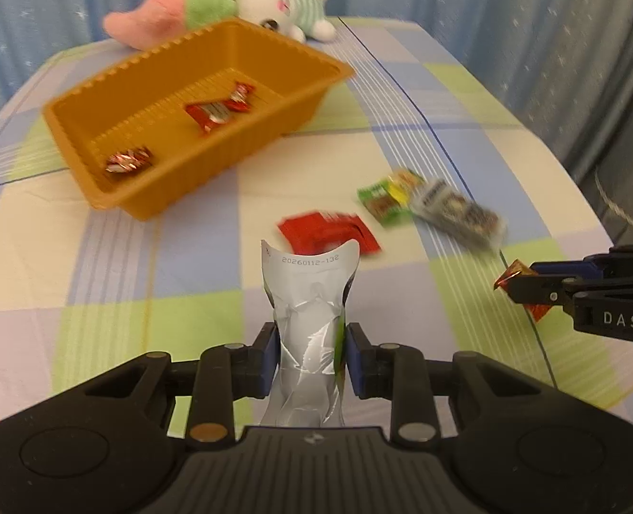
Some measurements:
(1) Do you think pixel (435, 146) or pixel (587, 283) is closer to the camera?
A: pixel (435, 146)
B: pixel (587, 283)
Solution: B
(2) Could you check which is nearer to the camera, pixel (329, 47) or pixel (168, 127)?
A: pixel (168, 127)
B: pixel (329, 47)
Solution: A
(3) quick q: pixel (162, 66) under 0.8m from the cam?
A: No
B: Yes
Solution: B
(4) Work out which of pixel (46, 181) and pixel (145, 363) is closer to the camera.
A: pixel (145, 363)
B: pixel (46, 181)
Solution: A
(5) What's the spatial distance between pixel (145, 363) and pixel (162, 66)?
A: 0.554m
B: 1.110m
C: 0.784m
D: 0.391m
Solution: D
